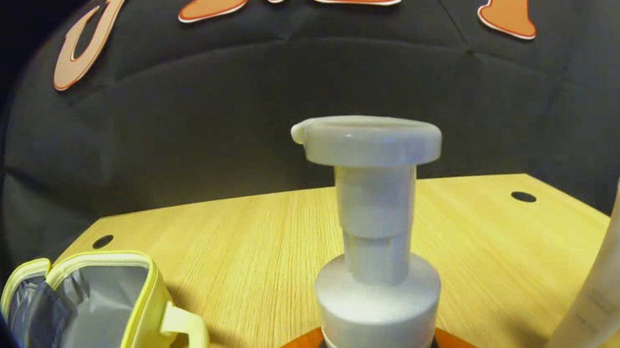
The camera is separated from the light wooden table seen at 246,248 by 370 millimeters.
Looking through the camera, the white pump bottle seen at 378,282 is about 81 millimeters away.
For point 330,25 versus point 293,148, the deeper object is point 293,148.
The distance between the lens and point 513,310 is 171 millimeters.
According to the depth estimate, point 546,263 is 220 millimeters from the camera.
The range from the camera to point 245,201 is 550 millimeters.
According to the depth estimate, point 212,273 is 319 millimeters from the camera.
